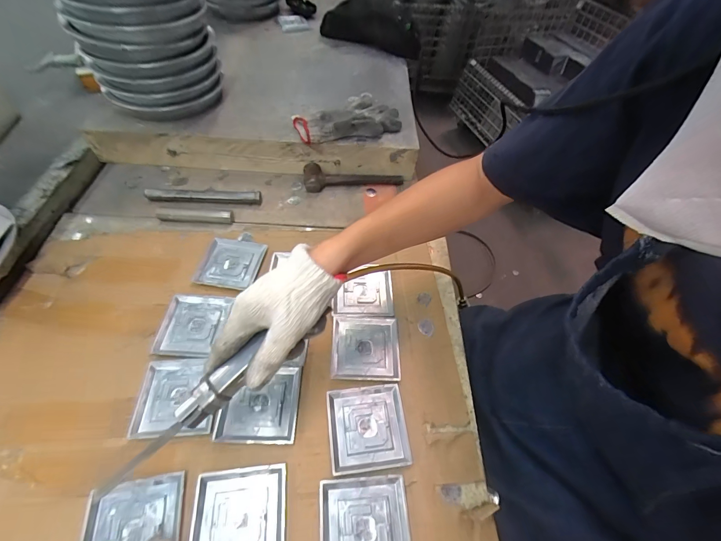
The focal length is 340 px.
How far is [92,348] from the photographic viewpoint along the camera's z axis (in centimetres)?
43.9

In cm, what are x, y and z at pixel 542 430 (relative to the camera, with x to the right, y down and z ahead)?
(21.7, 19.1, 40.4)

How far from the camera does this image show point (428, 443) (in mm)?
397

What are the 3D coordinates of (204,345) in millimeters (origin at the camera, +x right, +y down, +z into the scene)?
(-205, 98, 445)

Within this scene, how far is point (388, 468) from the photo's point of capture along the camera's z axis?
1.231ft

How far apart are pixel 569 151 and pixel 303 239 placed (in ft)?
1.27

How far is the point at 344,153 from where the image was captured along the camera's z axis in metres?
0.63

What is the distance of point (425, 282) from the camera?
52.3 centimetres

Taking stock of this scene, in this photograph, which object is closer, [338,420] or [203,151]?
[338,420]

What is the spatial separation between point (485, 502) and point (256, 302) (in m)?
0.32

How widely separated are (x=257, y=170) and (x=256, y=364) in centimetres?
45.3

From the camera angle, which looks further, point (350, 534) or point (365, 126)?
point (365, 126)

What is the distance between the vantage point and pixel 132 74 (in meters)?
0.59

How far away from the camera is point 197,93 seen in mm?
642

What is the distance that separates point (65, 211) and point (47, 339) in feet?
0.89

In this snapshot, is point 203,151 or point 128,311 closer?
point 128,311

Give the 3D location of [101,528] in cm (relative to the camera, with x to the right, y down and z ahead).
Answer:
(-25.4, 25.3, 33.2)

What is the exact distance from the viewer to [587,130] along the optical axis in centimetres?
28.6

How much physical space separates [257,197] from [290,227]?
0.285ft

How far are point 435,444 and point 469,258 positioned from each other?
3.358 feet

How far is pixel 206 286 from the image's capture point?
49.9 centimetres

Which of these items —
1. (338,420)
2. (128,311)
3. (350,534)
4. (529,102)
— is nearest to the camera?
(350,534)

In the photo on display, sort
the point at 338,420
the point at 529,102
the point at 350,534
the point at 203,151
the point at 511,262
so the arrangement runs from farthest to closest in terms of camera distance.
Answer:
the point at 529,102 → the point at 511,262 → the point at 203,151 → the point at 338,420 → the point at 350,534
